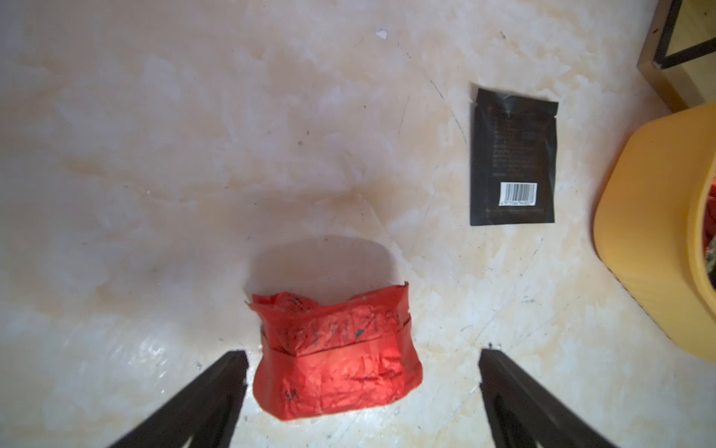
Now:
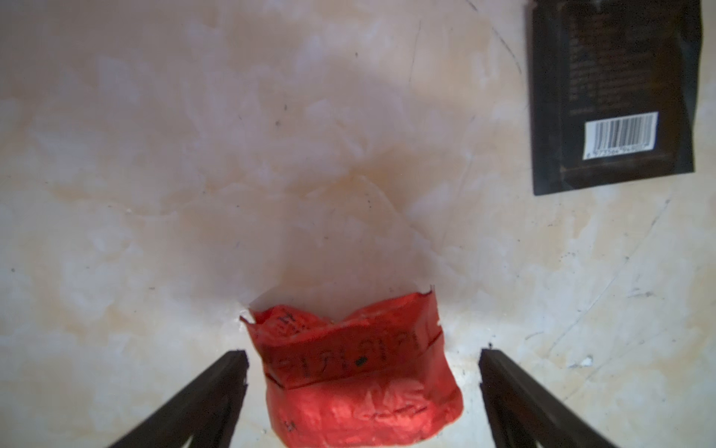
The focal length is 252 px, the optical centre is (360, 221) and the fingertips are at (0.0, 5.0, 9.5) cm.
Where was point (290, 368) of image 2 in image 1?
[302, 338]
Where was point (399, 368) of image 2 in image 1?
[386, 339]
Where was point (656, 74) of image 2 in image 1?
[536, 160]
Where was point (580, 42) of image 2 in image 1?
[499, 133]
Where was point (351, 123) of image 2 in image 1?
[356, 154]
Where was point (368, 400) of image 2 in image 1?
[360, 366]
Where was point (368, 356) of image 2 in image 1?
[365, 328]
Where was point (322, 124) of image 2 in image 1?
[335, 150]
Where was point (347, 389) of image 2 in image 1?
[346, 356]
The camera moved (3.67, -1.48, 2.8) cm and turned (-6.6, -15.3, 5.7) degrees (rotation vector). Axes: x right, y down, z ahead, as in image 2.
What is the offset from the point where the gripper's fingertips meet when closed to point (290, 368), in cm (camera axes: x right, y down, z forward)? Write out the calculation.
Same point in image 1: (302, 338)
Lens distortion: small
Corrected for the turn = (302, 338) rotated by (6.6, 15.3, -5.7) degrees = (381, 304)
Parallax in x = 381 - 290 = 91 px
Pixels from centre = 381 - 360 = 21 px
Depth = (focal length · move right - pixels from centre · move ahead) / parallax = (252 · 3.67 - 21 · 2.8) / 91 = (924.84 - 58.8) / 91 = 866.04 / 91 = 9.5 cm
Right of the camera ≈ -2.7 cm
Down from the camera ≈ 5.2 cm
From the fingertips = (right, down, depth) - fingertips = (-2.7, 5.2, 9.5) - (0.0, 5.0, 9.5) = (-2.7, 0.2, 0.0) cm
Between the fingers? maybe
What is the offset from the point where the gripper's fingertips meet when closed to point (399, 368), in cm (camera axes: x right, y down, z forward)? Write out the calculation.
Same point in image 1: (386, 339)
Lens distortion: small
Corrected for the turn = (386, 339) rotated by (6.6, 15.3, -5.7) degrees = (466, 306)
Parallax in x = 466 - 399 = 67 px
Pixels from centre = 466 - 360 = 106 px
Depth = (focal length · move right - pixels from centre · move ahead) / parallax = (252 · 3.67 - 106 · 2.8) / 67 = (924.84 - 296.8) / 67 = 628.04 / 67 = 9.4 cm
Right of the camera ≈ 1.5 cm
Down from the camera ≈ 5.1 cm
From the fingertips = (right, down, depth) - fingertips = (1.5, 5.1, 9.4) - (0.0, 5.0, 9.5) = (1.5, 0.1, -0.1) cm
Between the fingers? yes
